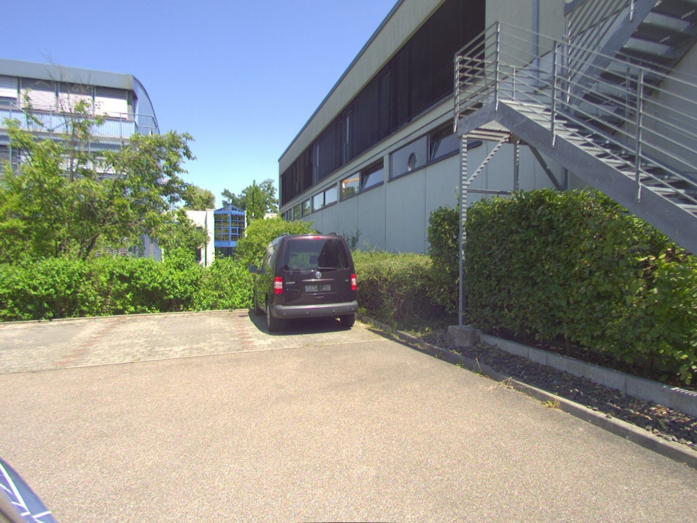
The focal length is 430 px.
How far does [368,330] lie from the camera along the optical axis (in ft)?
28.0

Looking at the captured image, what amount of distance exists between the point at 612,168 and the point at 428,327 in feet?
13.3

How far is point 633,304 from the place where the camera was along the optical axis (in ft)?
13.2

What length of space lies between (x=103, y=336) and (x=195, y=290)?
315 centimetres

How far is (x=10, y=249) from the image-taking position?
38.2ft

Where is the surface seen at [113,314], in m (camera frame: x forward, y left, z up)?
(11.30, 6.07, -1.34)

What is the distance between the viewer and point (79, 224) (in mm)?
12909

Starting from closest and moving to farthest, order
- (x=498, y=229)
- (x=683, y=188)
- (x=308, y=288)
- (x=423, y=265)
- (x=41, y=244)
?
1. (x=683, y=188)
2. (x=498, y=229)
3. (x=308, y=288)
4. (x=423, y=265)
5. (x=41, y=244)

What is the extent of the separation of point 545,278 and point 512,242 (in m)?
0.69

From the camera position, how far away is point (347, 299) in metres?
8.07

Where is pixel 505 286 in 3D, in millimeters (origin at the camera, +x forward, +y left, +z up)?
(5863, -2131, -331)

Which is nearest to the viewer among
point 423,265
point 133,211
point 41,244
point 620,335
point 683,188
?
point 683,188

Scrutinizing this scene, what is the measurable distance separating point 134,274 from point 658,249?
34.9 ft

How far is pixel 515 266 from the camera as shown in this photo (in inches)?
212

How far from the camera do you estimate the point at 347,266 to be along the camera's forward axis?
8.20 metres

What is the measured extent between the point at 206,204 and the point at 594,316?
42.4 ft

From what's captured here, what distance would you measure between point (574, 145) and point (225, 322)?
8.12 meters

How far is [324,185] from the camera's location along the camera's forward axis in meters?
22.9

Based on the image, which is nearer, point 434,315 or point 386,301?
point 434,315

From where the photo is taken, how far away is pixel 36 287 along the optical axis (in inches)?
396

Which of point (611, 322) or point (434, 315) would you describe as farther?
point (434, 315)

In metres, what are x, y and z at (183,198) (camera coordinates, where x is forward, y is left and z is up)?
(14.53, 5.52, 2.06)

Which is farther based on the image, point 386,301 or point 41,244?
point 41,244
